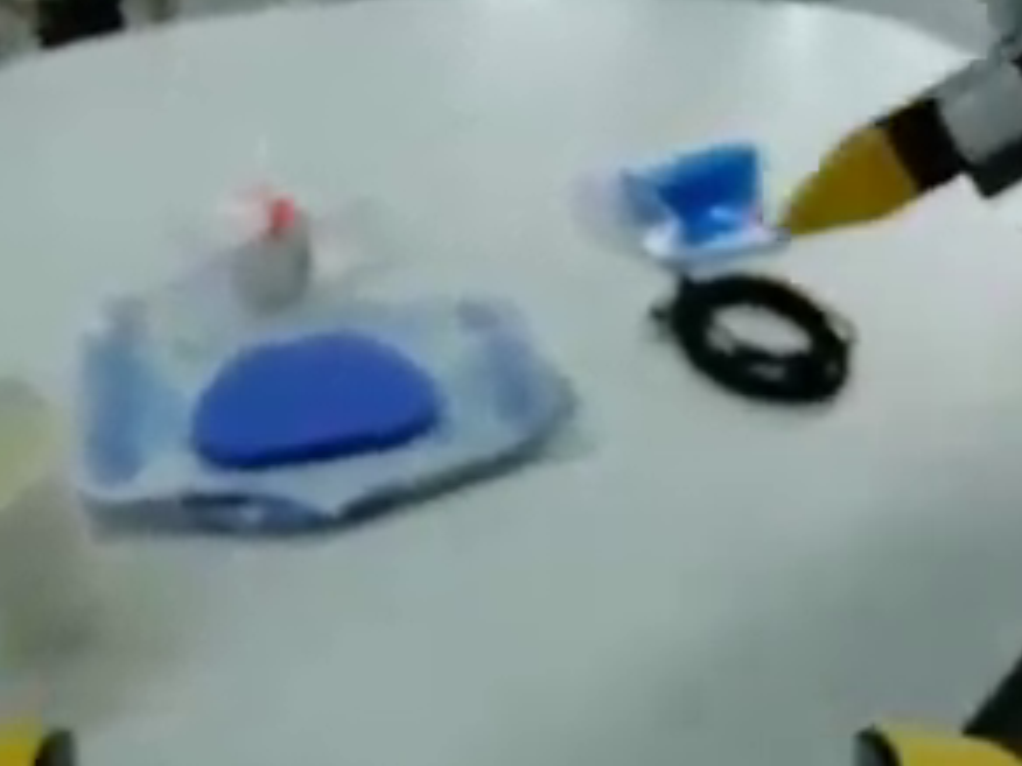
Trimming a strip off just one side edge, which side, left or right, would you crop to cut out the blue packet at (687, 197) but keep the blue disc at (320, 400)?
right
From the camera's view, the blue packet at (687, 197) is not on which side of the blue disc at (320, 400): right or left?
left
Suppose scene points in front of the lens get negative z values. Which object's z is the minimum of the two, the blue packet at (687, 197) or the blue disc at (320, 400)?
the blue packet
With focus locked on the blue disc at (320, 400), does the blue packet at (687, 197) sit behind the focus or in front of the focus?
behind the focus
